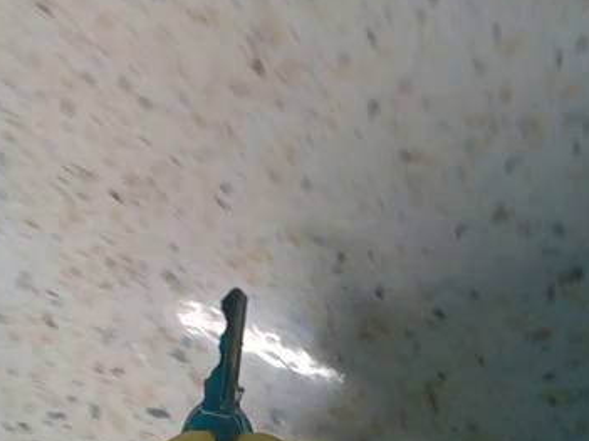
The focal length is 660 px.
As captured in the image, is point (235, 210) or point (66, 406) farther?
point (66, 406)

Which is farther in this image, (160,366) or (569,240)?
(160,366)

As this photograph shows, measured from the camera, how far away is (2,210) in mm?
147

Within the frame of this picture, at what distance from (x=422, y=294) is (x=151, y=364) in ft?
0.19

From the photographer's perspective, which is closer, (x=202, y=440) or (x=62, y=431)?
(x=202, y=440)

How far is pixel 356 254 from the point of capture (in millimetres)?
110

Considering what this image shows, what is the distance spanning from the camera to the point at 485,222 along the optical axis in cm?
10.0

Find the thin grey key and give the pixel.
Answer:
(227, 357)

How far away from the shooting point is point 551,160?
0.10 meters

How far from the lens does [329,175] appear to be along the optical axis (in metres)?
0.11

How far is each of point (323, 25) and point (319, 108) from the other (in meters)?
0.01

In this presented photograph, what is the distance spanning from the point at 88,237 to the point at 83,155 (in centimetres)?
1.7

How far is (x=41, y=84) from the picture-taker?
0.14 meters

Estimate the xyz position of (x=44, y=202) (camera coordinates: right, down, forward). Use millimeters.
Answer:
(-55, -4, 140)

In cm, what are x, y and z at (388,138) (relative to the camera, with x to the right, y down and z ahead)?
(1.4, -1.3, 10.5)

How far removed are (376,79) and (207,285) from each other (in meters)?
0.05

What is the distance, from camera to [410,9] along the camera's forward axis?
0.10 m

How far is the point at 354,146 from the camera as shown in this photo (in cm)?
10.8
